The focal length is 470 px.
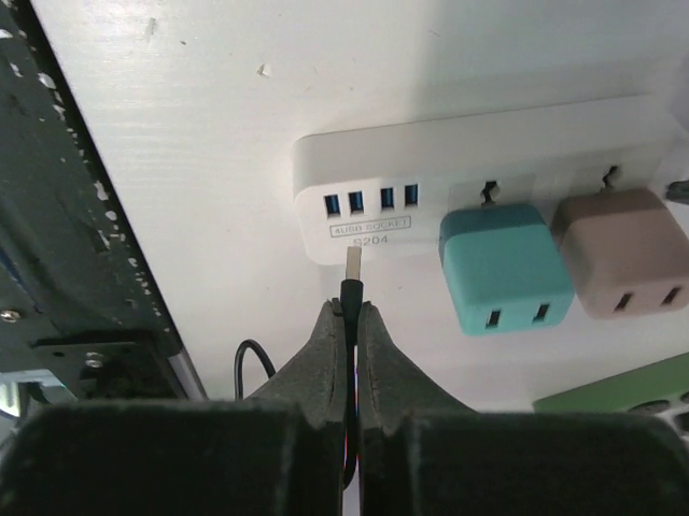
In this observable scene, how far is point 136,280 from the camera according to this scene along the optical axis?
0.828 feet

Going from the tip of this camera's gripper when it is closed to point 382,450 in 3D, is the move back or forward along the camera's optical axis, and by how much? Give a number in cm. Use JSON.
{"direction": "back", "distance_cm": 10.4}

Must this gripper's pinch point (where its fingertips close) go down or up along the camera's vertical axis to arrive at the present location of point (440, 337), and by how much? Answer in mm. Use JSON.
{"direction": "down", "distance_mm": 40}

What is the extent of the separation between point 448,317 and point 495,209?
141 mm

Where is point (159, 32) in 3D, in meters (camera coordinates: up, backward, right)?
(0.076, -0.156, -0.062)

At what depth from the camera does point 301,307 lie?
291 millimetres

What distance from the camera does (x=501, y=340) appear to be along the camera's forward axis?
0.34 meters

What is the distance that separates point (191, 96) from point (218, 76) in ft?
0.04

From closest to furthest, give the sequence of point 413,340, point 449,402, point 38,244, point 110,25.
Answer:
point 449,402, point 110,25, point 38,244, point 413,340

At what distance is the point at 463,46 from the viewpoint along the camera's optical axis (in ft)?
0.55

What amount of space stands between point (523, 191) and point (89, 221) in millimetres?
193

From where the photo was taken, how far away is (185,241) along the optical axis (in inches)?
9.28

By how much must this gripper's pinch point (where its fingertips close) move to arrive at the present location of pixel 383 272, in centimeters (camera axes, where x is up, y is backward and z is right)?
(0.9, -11.9, 2.0)

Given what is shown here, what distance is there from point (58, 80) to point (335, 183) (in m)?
0.10

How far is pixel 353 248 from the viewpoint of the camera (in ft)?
0.49

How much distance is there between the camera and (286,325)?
0.30 meters

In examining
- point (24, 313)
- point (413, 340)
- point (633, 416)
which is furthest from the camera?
point (413, 340)

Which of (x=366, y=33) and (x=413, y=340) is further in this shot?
(x=413, y=340)

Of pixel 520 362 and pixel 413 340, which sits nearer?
pixel 413 340

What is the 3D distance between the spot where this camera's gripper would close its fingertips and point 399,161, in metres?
0.06

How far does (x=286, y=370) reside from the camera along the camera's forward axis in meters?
0.09

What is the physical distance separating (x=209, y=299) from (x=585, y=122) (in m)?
0.21

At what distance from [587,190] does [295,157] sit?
4.69 inches

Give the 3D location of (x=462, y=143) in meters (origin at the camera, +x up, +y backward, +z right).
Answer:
(0.043, -0.174, 0.045)

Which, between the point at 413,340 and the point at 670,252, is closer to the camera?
the point at 670,252

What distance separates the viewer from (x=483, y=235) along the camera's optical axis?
0.17 meters

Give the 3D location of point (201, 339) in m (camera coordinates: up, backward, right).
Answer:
(-0.054, -0.310, -0.094)
